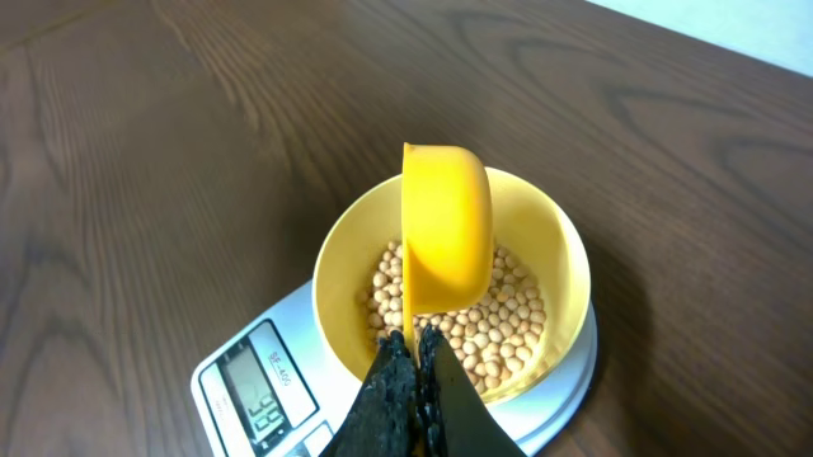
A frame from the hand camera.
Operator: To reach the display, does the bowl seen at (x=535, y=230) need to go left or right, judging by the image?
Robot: Left.
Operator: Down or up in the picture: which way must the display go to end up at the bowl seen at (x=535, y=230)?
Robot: Up.
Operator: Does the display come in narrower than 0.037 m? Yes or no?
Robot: Yes.
